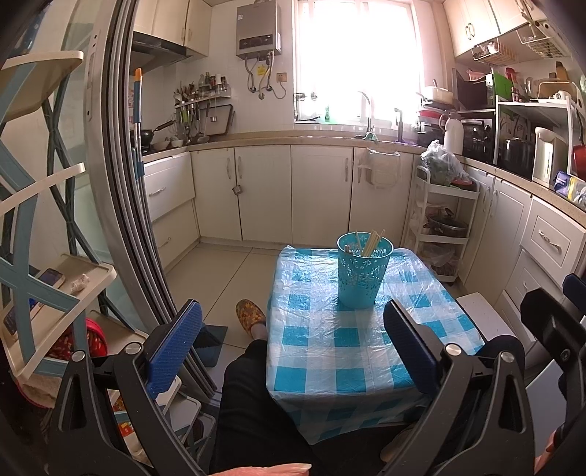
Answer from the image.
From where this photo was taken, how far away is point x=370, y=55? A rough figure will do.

1327 mm

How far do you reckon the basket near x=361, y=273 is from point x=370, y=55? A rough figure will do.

1876 mm

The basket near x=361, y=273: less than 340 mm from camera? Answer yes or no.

No

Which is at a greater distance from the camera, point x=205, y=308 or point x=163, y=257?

Point x=163, y=257

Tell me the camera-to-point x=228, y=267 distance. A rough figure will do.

1439 mm

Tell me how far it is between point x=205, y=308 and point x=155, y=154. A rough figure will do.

913 mm

